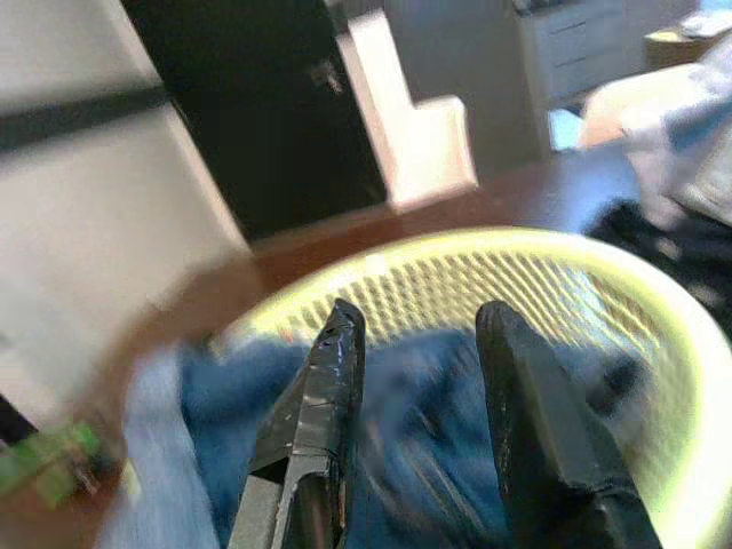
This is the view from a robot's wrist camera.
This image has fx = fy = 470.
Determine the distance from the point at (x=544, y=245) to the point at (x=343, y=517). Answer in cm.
26.8 cm.

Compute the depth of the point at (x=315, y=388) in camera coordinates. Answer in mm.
75 mm.

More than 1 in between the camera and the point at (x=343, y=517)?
Yes.

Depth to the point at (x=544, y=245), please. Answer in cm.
30.1 cm.

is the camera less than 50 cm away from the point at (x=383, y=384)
Yes.

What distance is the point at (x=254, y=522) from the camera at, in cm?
6.0 cm.

